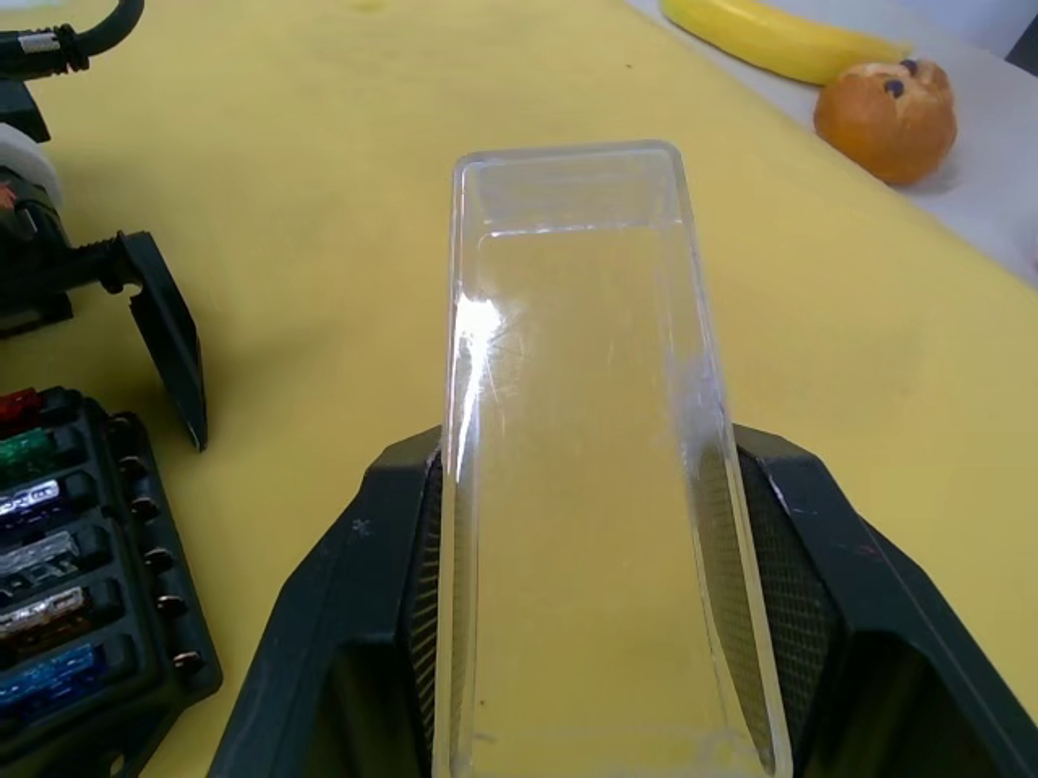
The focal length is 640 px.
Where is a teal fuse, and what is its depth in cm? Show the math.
Location: (38, 453)
Endpoints: (31, 430), (43, 474)
Apparent size = sqrt((43 - 31)^2 + (474 - 430)^2) = 46 px
True size: about 1.1 cm
Distance = focal length * true size / apparent size = 640 * 1.1 / 46 = 15.3 cm
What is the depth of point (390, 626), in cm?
5.8
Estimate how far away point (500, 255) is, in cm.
10.8
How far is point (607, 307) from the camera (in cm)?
10.3
